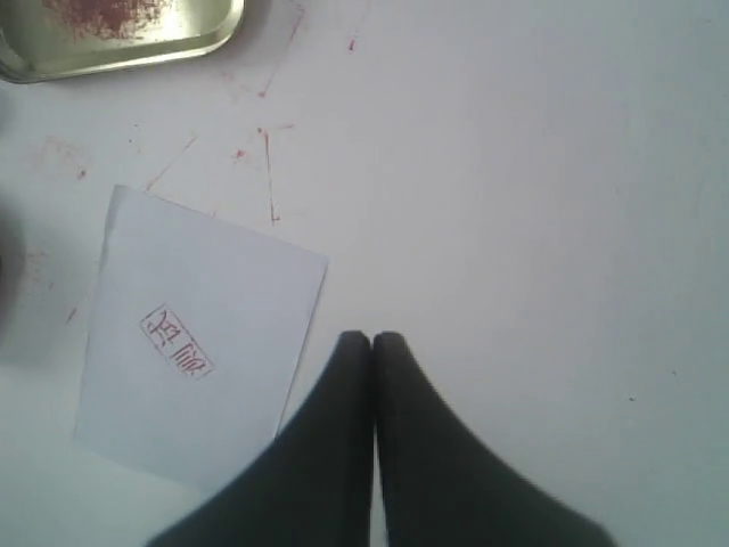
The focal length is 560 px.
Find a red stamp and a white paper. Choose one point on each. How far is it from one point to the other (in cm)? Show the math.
Red stamp: pixel (163, 327), depth ≈ 27.0 cm
White paper: pixel (206, 301), depth ≈ 26.3 cm
Offset across the image ≈ 2.6 cm
Depth offset = 27.0 - 26.3 = 0.7 cm
Distance = sqrt(offset across the image^2 + depth offset^2) = sqrt(2.6^2 + 0.7^2) = 2.7 cm
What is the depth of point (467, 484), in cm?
7.0
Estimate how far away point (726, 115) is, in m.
0.209
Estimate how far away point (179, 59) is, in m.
0.240
